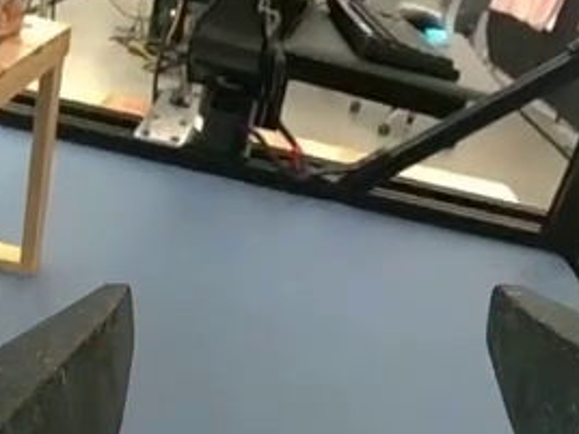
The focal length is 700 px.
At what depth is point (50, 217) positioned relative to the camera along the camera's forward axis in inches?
21.37

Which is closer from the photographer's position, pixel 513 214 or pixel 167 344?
pixel 167 344

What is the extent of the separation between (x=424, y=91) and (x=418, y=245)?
18.41 inches

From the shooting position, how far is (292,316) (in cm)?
50.4

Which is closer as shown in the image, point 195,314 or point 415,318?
point 195,314

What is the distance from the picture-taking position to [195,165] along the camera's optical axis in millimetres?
693

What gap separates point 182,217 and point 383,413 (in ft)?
0.834

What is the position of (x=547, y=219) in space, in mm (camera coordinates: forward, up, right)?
(739, -2, 265)

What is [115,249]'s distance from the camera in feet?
1.724

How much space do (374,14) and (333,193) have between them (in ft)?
2.278

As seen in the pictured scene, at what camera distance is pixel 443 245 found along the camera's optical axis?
680 mm

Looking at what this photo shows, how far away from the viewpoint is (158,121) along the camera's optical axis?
0.722m

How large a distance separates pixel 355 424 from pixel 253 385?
64 millimetres

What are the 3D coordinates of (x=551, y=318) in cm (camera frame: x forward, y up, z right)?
(9.4, -1.3, 3.4)

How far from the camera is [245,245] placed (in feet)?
1.905

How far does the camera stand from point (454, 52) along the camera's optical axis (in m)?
1.333

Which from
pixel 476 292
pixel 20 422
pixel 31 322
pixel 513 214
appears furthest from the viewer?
pixel 513 214

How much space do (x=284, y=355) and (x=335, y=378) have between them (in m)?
0.037

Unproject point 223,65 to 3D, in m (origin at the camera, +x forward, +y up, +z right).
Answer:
(0.627, 0.137, -0.060)

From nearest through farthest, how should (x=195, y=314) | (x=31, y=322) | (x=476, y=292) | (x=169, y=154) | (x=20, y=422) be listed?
(x=20, y=422) → (x=31, y=322) → (x=195, y=314) → (x=476, y=292) → (x=169, y=154)

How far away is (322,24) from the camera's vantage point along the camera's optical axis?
1.244 m

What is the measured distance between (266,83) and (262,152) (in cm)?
9.1

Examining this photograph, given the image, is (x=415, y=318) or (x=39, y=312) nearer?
(x=39, y=312)
